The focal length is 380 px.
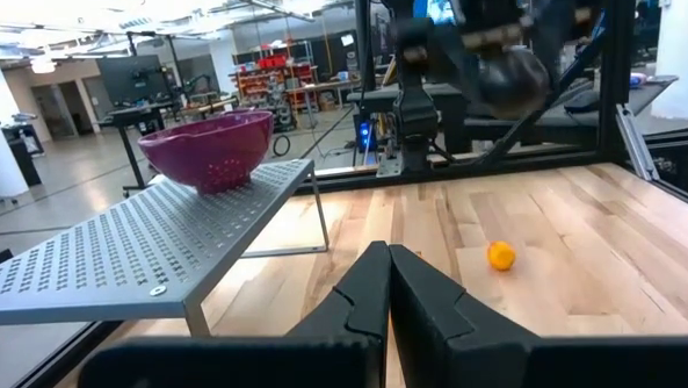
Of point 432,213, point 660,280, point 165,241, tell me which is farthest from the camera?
point 432,213

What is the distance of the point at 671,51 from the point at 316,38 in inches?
131.97

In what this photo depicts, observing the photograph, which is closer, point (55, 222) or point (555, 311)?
point (555, 311)

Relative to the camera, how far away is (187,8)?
4.169 meters

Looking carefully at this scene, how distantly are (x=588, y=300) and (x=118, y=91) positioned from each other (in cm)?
394.0

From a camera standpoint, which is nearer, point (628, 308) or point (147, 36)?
point (628, 308)

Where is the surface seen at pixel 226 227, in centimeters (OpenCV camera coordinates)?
(-10.1, 2.9, 32.8)

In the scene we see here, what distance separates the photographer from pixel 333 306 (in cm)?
6.9

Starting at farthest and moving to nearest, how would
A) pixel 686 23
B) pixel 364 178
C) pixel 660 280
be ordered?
pixel 686 23 > pixel 364 178 > pixel 660 280

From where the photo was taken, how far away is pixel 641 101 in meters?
0.732

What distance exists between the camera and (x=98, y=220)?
1.300ft

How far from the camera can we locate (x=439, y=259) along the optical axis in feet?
1.558

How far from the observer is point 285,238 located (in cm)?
60.8

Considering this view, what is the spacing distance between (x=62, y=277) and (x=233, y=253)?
0.128m

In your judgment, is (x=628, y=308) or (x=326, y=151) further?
(x=326, y=151)

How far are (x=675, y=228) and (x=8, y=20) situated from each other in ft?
19.075

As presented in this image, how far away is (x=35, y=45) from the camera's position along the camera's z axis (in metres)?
4.286

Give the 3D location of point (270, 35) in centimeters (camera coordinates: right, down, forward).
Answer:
(-83.7, -181.8, 431.5)

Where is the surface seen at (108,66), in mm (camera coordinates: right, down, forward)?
(-2088, -1128, 3355)

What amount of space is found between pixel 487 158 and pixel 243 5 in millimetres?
4274

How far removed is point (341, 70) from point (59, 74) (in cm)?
333.6

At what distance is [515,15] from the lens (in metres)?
0.296

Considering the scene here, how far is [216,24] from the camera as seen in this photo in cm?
424.4
